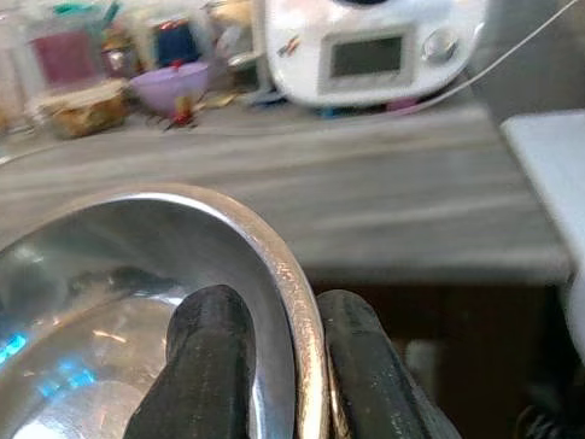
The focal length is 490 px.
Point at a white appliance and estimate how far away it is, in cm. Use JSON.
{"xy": [337, 53], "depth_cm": 62.8}
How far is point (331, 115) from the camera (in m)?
0.640
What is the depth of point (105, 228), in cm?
15.3
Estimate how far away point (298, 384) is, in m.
0.077
